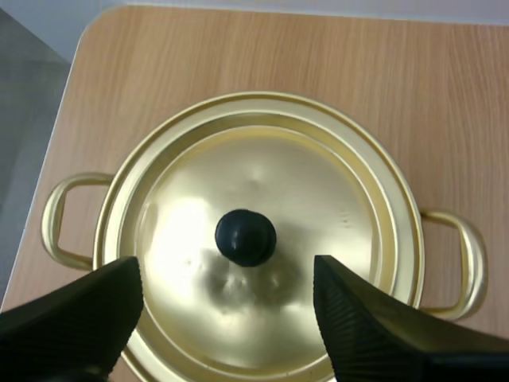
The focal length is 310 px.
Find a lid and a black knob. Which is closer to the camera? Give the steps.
Lid: pixel (280, 157), depth ≈ 17.0 cm
Black knob: pixel (244, 232), depth ≈ 13.4 cm
Compare the depths: 13.4 < 17.0
Answer: black knob
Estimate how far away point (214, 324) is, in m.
0.16
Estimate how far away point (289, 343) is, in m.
0.15
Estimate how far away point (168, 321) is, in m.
0.16
